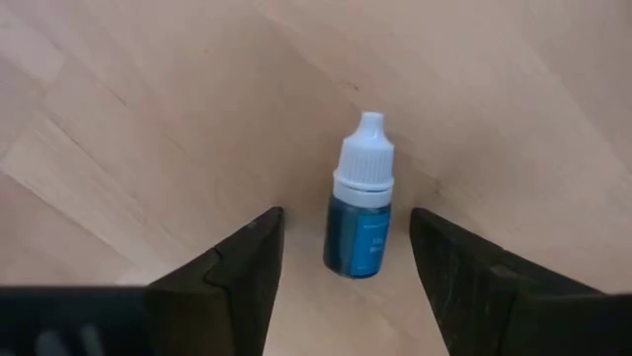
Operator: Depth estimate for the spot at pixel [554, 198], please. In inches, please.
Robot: Maybe 4.1 inches.
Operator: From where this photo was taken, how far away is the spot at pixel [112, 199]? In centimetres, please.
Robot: The spot at pixel [112, 199] sits about 10.3 centimetres away.
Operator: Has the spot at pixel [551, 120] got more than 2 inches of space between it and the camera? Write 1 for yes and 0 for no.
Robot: 1
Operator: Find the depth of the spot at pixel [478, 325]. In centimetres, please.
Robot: Depth: 7.0 centimetres.
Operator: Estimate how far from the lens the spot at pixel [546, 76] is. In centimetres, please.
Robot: I'd estimate 9.2 centimetres.
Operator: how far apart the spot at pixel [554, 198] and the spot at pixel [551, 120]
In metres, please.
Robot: Just about 0.027 metres.
